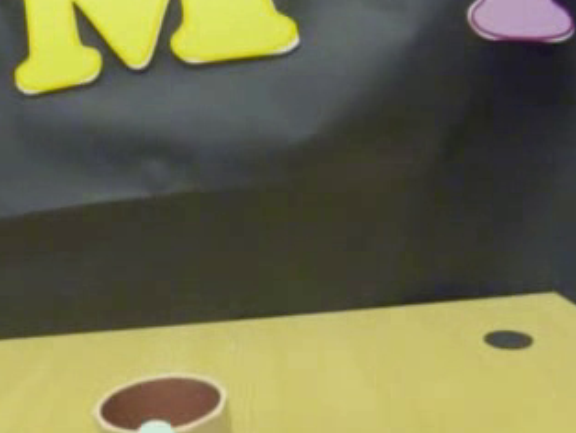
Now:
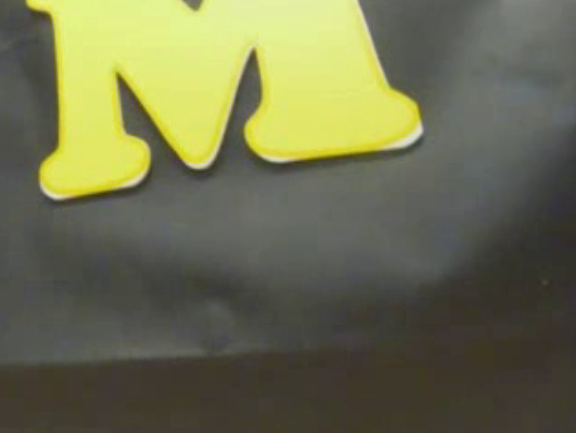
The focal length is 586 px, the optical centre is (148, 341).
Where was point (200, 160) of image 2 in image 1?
[139, 63]
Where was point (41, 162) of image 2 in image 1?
[15, 67]
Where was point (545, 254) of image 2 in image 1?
[387, 124]
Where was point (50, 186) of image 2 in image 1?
[24, 84]
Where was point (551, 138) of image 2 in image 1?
[394, 46]
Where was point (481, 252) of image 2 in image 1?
[339, 123]
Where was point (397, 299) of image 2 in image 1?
[280, 155]
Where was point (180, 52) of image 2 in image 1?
out of view
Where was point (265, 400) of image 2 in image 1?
[193, 228]
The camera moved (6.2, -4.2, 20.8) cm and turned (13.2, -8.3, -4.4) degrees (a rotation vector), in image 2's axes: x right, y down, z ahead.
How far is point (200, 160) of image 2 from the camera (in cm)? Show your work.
Same point in image 1: (139, 63)
Lens distortion: too large to triangulate
Depth by eye ≈ 48.4 cm
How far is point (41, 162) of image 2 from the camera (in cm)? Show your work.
Same point in image 1: (15, 67)
Lens distortion: too large to triangulate
Depth by eye ≈ 53.9 cm
